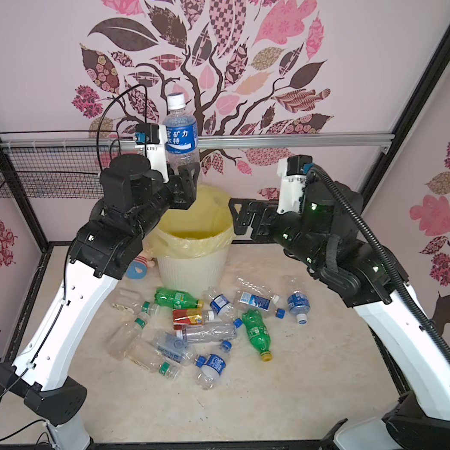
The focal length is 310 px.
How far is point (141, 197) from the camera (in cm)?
44.0
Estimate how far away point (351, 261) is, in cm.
41.5
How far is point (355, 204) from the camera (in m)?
0.389
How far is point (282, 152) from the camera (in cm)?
100.9
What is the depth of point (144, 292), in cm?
107.4
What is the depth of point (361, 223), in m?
0.371
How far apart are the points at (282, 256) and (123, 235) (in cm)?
27.5
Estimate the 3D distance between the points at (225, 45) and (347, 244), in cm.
63.4
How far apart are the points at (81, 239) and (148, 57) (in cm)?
60.5
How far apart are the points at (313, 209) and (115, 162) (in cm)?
27.7
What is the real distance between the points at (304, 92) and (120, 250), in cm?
76.4
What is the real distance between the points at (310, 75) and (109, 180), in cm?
72.6
